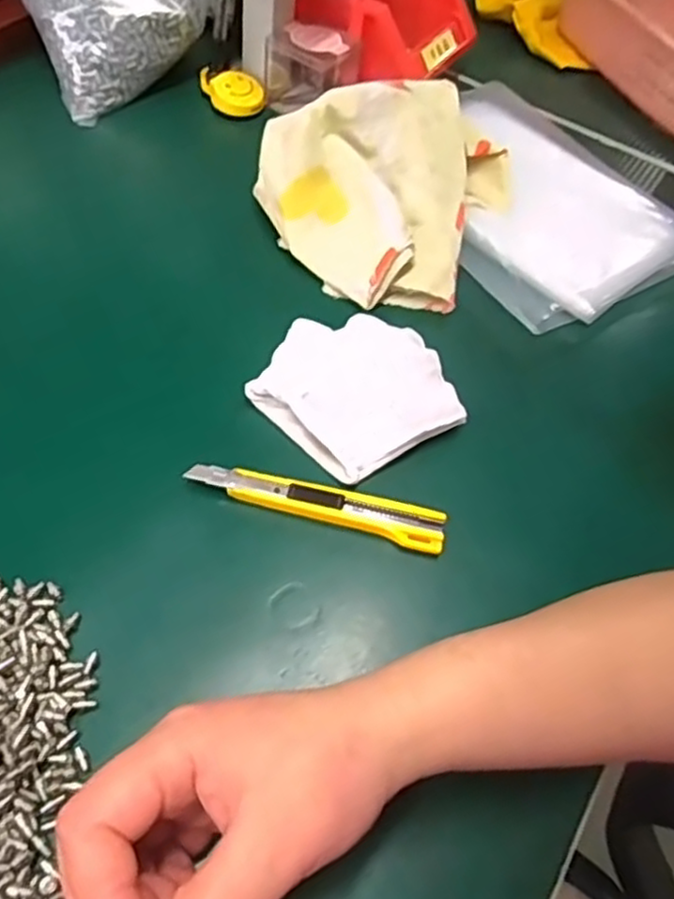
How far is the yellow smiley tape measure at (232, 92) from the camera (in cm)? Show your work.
Edge pixels: (201, 91), (265, 91)
Actual size ≈ 5.2 cm
Apparent size = 265 − 201 = 64 px
Focal length ≈ 710 px
Depth = focal length × actual size ÷ apparent size = 710 × 5.2 ÷ 64 = 57.7 cm
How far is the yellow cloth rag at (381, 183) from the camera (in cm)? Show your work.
Edge pixels: (253, 195), (506, 195)
Actual size ≈ 17.0 cm
Apparent size = 506 − 253 = 253 px
Depth = focal length × actual size ÷ apparent size = 710 × 17.0 ÷ 253 = 47.7 cm
